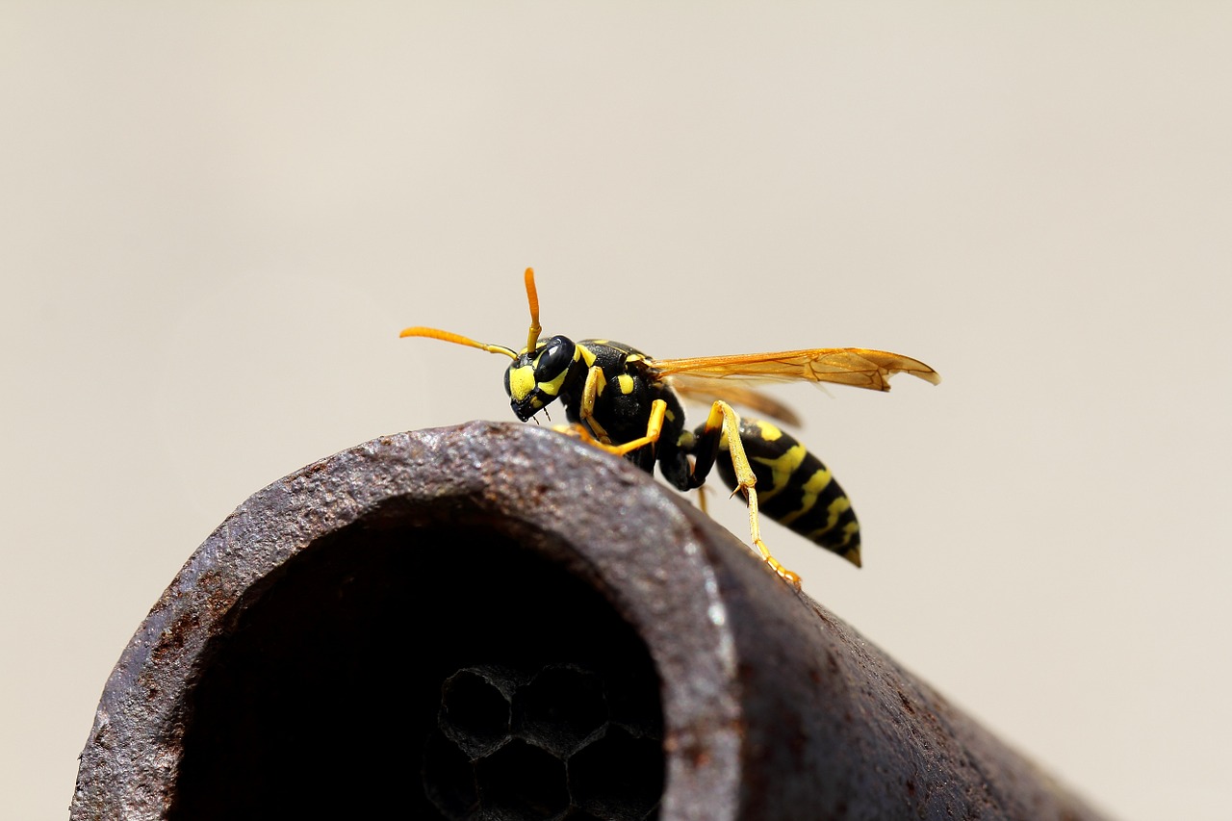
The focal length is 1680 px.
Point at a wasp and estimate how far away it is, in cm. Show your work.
Pixel: (722, 442)
Edge pixels: (404, 330), (844, 493)
Span in the image = √((844 − 404)² + (493 − 330)²) = 469 px
Real span ≈ 1.8 cm
Distance from the camera = focal length × real span / span in the image = 1680 × 1.8 / 469 = 6.4 cm
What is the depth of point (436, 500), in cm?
4.2
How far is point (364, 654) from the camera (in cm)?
4.8
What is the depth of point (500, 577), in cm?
4.8
